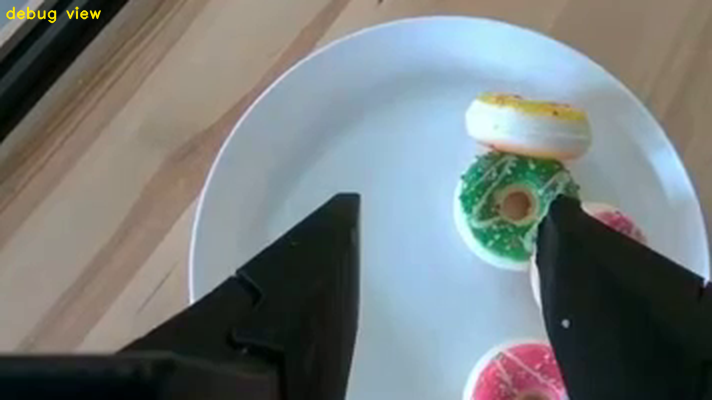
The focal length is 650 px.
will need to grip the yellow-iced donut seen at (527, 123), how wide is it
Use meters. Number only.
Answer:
0.022
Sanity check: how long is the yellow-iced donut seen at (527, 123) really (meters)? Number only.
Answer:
0.052
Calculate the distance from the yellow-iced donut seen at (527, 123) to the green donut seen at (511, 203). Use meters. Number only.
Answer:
0.034
